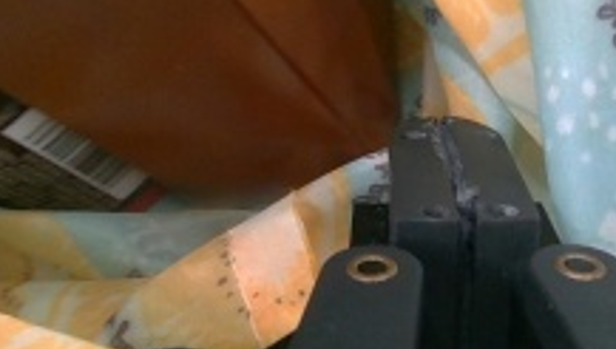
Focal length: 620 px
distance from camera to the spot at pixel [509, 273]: 3 inches
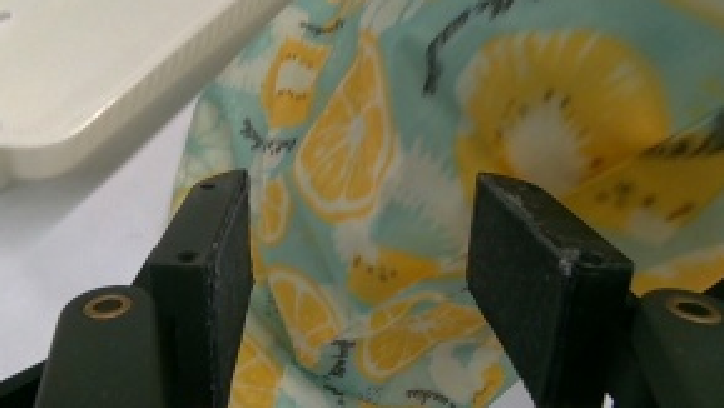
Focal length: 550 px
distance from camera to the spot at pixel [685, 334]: 3 inches
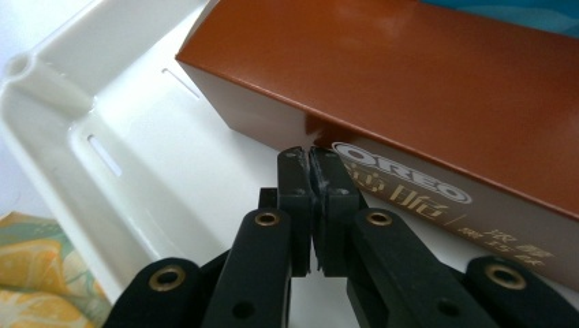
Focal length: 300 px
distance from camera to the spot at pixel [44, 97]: 6 inches
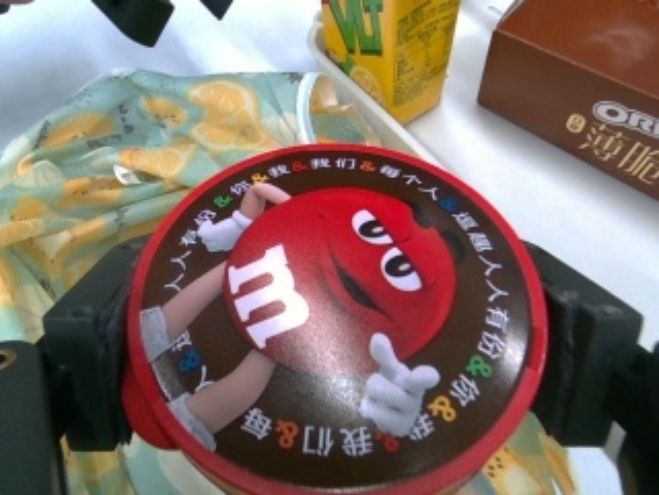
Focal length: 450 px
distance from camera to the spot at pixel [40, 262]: 8 inches
